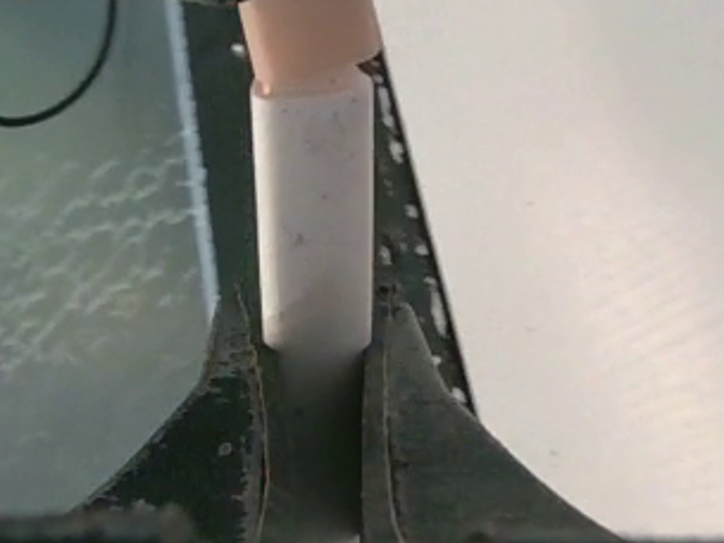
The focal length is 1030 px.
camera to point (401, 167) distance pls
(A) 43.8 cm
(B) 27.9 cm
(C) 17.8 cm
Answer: A
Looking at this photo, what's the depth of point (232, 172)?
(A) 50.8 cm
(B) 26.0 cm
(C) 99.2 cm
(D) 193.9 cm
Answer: A
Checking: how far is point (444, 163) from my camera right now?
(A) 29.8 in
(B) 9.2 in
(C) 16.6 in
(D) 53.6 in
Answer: C
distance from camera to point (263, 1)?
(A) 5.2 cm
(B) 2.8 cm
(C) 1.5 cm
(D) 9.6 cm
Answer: D
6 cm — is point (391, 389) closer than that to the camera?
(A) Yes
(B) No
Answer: B
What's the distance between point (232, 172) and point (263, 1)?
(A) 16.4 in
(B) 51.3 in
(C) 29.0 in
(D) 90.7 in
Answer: A
